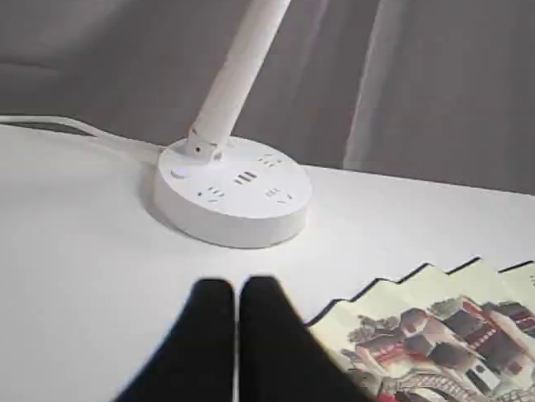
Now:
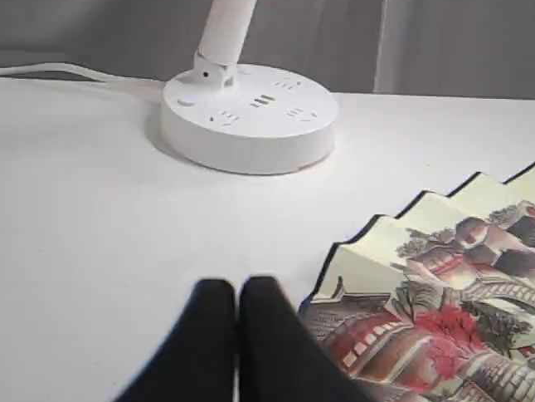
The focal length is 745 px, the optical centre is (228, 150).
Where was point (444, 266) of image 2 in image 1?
[386, 354]
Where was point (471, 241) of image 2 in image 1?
[412, 330]
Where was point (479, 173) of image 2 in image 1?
[427, 264]
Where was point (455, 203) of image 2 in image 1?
[403, 292]
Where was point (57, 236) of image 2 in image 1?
[58, 297]
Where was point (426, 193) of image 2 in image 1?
[380, 280]
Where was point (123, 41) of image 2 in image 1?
[117, 67]
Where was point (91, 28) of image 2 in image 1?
[88, 51]
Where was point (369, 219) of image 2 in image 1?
[328, 303]
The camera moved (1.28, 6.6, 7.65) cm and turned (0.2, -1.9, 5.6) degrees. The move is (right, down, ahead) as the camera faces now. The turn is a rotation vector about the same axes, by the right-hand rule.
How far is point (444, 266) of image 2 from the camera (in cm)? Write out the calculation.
Same point in image 1: (386, 354)
Lens distortion: small
Without the rotation = (386, 354) rotated by (-0.2, 1.9, -5.6) degrees = (432, 341)
Disparity in y = 341 - 266 = 75 px
Pixels from centre = 341 - 150 = 191 px
Depth = (focal length * move down - pixels from centre * move ahead) / disparity = (745 * 6.6 - 191 * 7.65) / 75 = (4917 - 1461.15) / 75 = 3455.85 / 75 = 46.1 cm
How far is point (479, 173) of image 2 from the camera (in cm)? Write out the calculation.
Same point in image 1: (427, 264)
Lens distortion: small
Without the rotation = (427, 264) rotated by (-0.2, 1.9, -5.6) degrees = (464, 246)
Disparity in y = 246 - 173 = 73 px
Pixels from centre = 246 - 150 = 96 px
Depth = (focal length * move down - pixels from centre * move ahead) / disparity = (745 * 6.6 - 96 * 7.65) / 73 = (4917 - 734.4) / 73 = 4182.6 / 73 = 57.3 cm
